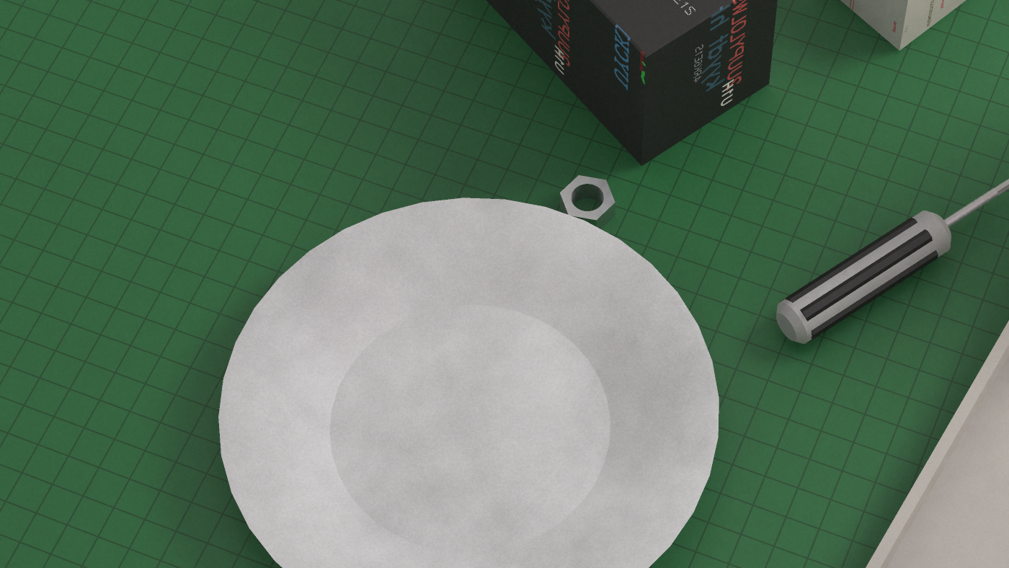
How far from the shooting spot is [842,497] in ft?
3.330

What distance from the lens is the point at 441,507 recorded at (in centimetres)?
101.2

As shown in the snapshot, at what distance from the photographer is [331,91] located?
1116 millimetres

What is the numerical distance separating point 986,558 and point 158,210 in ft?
1.152

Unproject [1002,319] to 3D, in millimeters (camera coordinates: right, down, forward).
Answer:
(192, 14, 1053)

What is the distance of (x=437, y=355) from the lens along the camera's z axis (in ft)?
3.431

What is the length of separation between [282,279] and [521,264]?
0.302ft

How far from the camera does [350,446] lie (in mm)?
1026

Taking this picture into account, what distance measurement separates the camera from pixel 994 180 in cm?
108.6

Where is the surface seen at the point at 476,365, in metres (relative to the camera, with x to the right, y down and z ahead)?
(-0.011, 0.031, 1.043)

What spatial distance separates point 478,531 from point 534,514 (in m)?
0.022

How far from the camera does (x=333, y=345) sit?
104.5cm

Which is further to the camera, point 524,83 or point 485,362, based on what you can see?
point 524,83

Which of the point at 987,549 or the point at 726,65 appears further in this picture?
the point at 726,65

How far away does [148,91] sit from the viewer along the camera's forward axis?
44.01 inches

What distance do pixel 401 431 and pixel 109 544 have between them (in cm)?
11.6

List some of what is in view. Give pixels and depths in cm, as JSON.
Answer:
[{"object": "screwdriver", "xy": [871, 272], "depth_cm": 104.3}]
